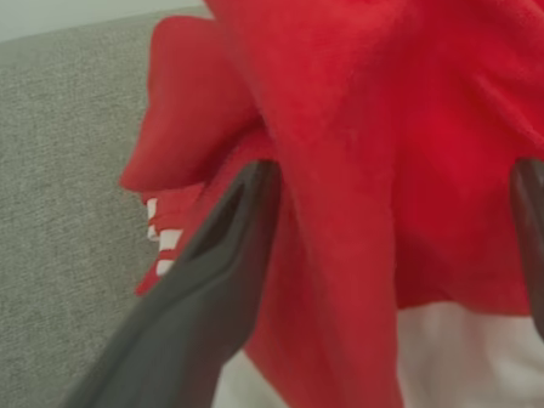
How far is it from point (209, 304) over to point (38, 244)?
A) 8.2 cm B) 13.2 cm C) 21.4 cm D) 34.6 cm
B
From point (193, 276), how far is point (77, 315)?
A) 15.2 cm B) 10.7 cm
B
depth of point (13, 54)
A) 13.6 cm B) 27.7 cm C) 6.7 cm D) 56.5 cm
B
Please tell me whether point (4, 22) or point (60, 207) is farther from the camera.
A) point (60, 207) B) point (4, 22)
B
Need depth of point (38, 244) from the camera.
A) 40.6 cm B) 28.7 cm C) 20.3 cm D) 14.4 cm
C
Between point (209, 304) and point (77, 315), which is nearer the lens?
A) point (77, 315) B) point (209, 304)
B
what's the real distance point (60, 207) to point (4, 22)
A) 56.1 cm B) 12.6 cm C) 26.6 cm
C
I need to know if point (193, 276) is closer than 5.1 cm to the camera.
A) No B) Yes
A
